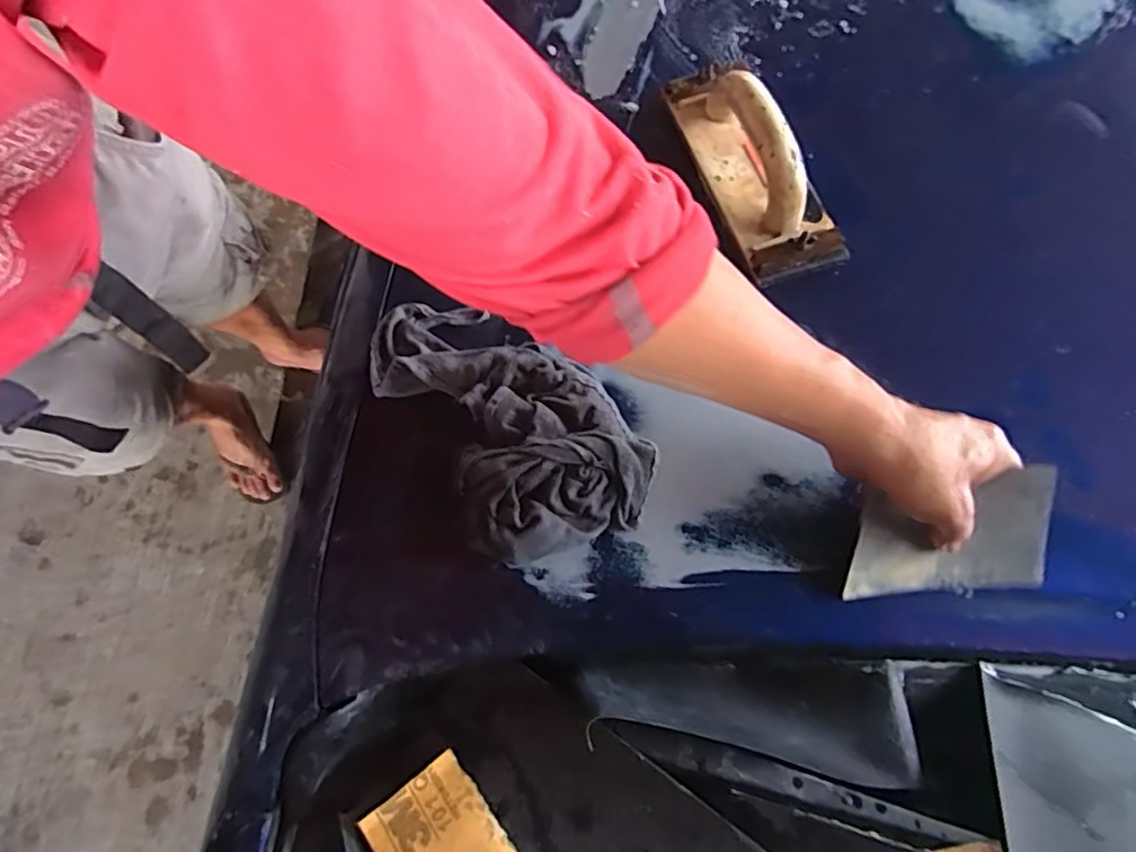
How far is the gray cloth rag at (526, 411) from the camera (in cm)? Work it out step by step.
Opposite edges: (415, 302), (580, 546)
Actual size ≈ 22.9 cm
Size in the image = √((580 − 415)² + (546 − 302)²) = 295 px
Focal length ≈ 640 px
Depth = focal length × actual size / size in the image = 640 × 22.9 / 295 = 49.7 cm
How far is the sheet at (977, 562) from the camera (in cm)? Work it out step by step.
Opposite edges: (857, 538), (1049, 524)
Actual size ≈ 13.5 cm
Size in the image = √((1049 − 857)² + (538 − 524)²) = 193 px
Depth = focal length × actual size / size in the image = 640 × 13.5 / 193 = 44.8 cm
